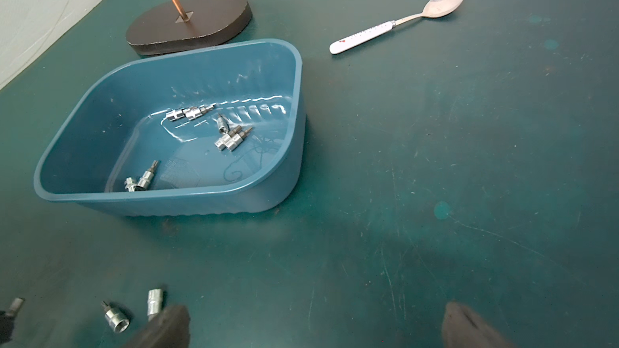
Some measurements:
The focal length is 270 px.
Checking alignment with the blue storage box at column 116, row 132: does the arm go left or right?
I'm going with left.
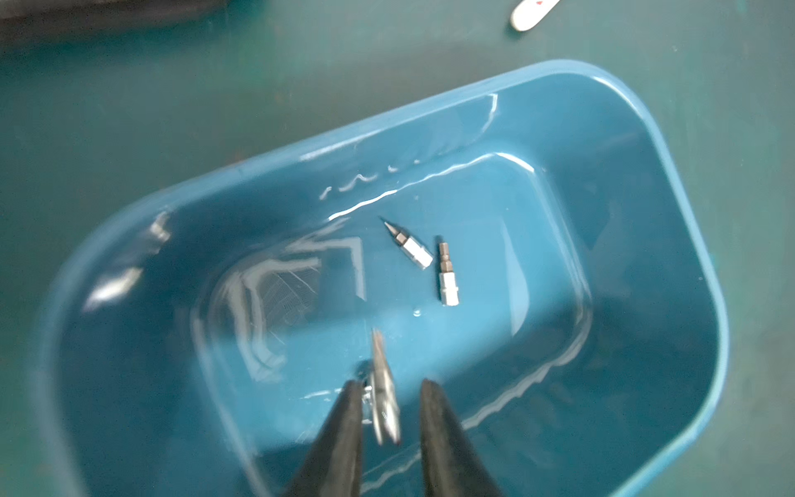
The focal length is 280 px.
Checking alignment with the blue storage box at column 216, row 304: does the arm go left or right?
I'm going with left.
